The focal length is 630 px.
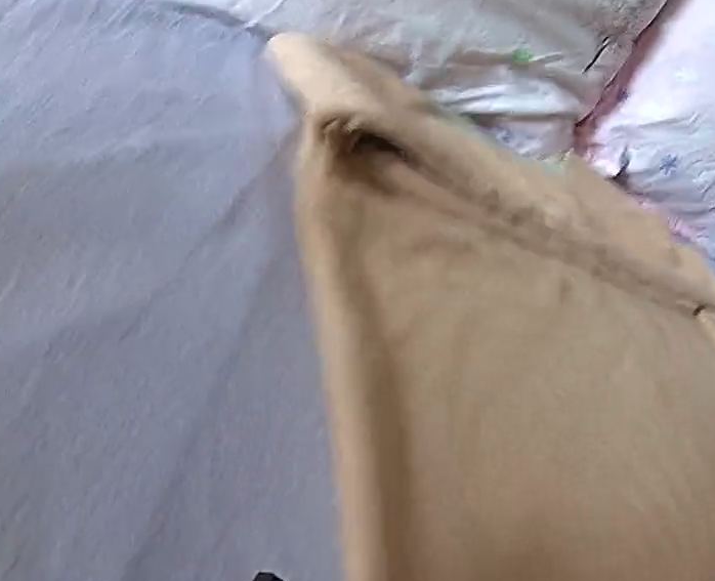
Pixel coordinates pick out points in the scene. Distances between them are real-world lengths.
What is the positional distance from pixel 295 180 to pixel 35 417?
0.190 metres

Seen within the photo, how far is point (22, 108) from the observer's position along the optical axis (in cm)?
25.2

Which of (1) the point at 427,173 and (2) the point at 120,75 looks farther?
(1) the point at 427,173

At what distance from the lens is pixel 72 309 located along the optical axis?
0.188m

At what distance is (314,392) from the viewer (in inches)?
8.33

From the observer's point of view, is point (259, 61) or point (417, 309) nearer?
point (417, 309)

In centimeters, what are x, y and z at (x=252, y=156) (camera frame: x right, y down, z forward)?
(-5.4, -6.8, 31.2)

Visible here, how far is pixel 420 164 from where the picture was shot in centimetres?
38.7

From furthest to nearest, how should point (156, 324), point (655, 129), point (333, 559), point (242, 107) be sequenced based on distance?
point (655, 129)
point (242, 107)
point (156, 324)
point (333, 559)

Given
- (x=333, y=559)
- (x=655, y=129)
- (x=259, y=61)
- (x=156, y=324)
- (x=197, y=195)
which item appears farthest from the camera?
(x=655, y=129)

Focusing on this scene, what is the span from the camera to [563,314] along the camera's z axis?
1.145ft

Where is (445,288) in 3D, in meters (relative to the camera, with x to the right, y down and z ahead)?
(0.042, -0.001, 0.301)

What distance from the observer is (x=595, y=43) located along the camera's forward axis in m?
0.540

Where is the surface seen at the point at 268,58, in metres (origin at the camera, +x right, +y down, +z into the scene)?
(-0.069, -0.167, 0.433)

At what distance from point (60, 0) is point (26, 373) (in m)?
0.316

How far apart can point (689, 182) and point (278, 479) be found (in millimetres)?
633

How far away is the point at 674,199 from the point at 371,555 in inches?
24.98

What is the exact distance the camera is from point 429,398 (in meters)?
0.233

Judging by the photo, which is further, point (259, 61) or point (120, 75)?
point (259, 61)

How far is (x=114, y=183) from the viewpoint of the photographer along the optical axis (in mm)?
246

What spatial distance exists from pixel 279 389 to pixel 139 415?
1.96 inches

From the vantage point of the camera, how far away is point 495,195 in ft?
1.399

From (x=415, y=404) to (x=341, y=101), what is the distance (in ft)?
0.661
